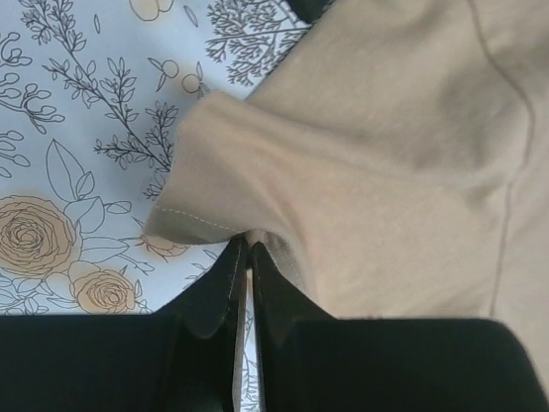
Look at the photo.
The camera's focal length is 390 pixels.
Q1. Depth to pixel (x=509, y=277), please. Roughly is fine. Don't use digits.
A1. Twenty-two centimetres.

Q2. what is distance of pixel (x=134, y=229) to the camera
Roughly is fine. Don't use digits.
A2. Sixteen centimetres.

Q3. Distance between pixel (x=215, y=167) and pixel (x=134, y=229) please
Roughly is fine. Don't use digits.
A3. Four centimetres.

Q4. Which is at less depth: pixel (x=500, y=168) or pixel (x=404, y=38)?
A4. Pixel (x=404, y=38).

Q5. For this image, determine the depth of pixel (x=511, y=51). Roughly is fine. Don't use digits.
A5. Seventeen centimetres.

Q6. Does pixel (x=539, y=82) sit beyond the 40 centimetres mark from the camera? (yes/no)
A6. No.

